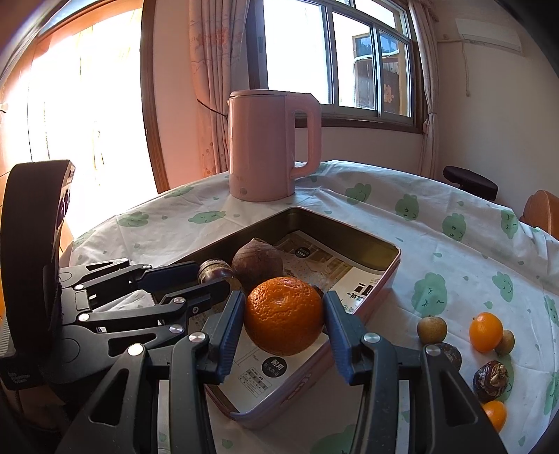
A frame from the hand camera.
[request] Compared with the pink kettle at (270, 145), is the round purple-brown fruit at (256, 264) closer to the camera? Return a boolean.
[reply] true
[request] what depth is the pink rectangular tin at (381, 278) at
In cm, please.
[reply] 15 centimetres
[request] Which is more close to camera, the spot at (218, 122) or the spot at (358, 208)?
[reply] the spot at (358, 208)
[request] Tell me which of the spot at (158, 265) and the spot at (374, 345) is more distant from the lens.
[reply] the spot at (158, 265)
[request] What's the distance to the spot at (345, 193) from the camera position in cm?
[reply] 38 centimetres
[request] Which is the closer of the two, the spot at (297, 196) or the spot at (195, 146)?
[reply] the spot at (297, 196)
